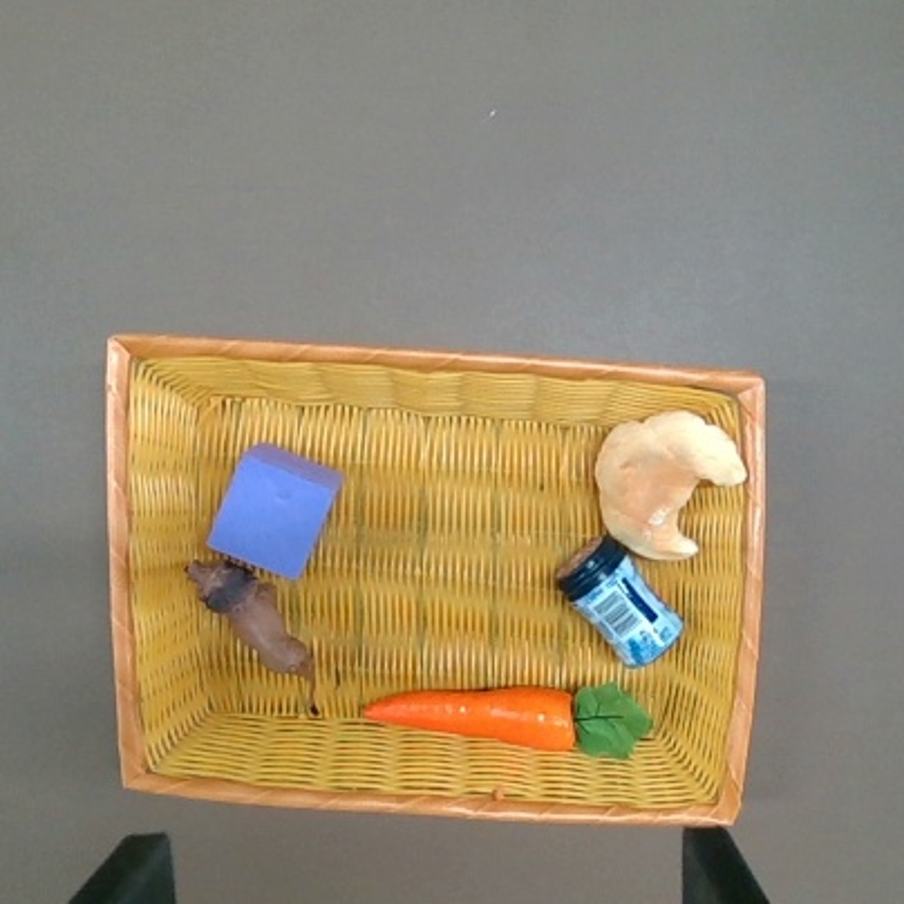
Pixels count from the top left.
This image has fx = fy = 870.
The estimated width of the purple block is 6.1cm.
